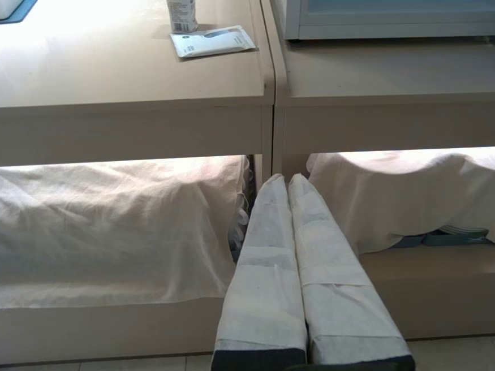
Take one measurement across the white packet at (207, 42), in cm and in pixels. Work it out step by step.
True size ≈ 12.0 cm
Opposite edges: (175, 46), (249, 37)
Size in pixels = sqrt((249 - 175)^2 + (46 - 37)^2) = 75 px
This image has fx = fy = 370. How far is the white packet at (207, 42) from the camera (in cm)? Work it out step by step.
Distance = focal length * true size / size in pixels = 370 * 12.0 / 75 = 59.2 cm
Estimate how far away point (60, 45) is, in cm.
59.8
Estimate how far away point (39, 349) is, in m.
1.028
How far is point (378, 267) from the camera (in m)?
0.880
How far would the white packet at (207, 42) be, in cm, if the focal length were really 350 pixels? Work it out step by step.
Distance = focal length * true size / size in pixels = 350 * 12.0 / 75 = 56.0 cm
